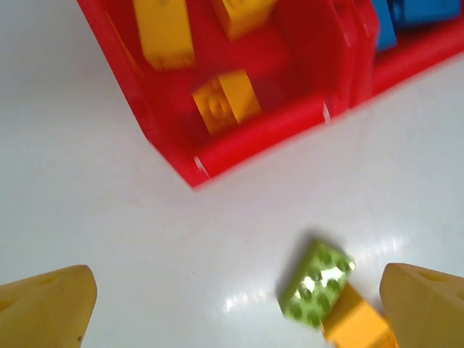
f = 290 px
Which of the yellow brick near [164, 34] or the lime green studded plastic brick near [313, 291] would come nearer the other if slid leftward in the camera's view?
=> The lime green studded plastic brick
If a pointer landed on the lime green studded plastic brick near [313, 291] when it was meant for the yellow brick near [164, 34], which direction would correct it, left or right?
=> Left
